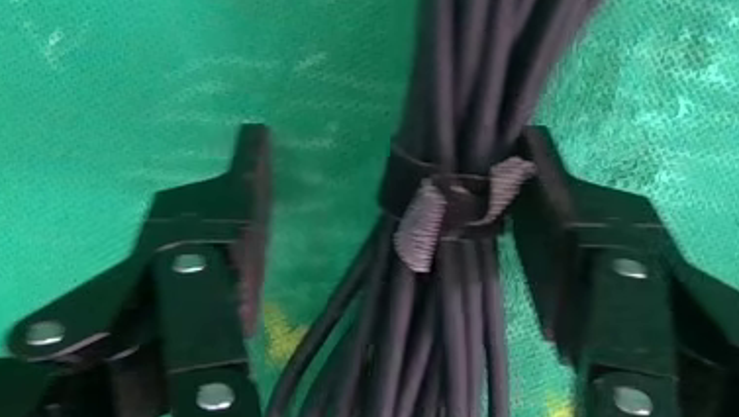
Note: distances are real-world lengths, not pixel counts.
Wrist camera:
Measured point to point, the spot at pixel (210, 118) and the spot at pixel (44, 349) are 75 mm apart.
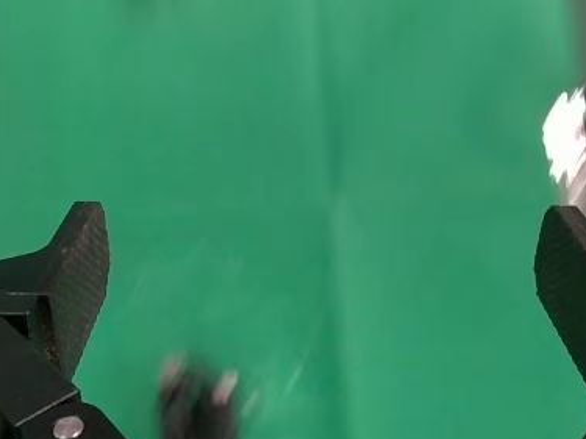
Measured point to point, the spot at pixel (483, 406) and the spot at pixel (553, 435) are 38 mm apart.
